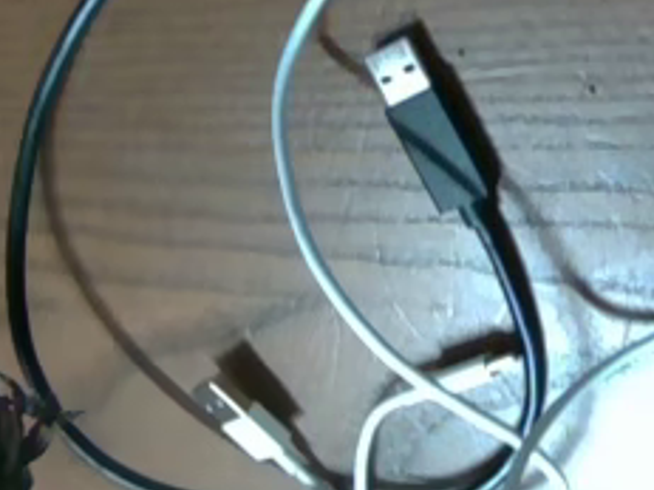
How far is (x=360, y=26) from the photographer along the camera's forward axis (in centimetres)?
20.2

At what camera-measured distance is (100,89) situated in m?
0.236

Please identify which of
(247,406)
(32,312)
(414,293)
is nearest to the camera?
(414,293)

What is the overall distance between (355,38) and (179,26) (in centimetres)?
4.4

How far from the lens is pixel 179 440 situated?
0.269 m

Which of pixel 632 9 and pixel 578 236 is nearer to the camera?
pixel 632 9

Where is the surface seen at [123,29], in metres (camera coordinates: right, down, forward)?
(-0.048, -0.052, 0.227)

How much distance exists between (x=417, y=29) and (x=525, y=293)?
65 millimetres

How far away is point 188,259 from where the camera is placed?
0.803 ft

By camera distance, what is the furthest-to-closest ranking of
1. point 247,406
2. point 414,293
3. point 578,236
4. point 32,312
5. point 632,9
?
point 32,312
point 247,406
point 414,293
point 578,236
point 632,9

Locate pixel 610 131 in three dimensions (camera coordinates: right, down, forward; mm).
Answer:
(60, -24, 188)

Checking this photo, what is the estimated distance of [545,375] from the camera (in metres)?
0.214

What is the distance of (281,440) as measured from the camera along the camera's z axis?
0.810 feet

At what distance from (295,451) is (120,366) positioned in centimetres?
5.5

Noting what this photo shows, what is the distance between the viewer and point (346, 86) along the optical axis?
0.686 feet

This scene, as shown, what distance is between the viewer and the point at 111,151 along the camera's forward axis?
0.242m

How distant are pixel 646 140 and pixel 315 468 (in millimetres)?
126

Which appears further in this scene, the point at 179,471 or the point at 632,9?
the point at 179,471

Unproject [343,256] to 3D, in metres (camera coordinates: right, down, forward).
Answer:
(0.005, 0.002, 0.226)

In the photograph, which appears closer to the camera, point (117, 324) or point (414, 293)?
point (414, 293)

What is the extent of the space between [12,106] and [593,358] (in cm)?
16.0

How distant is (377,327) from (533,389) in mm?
41

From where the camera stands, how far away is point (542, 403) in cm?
21.6
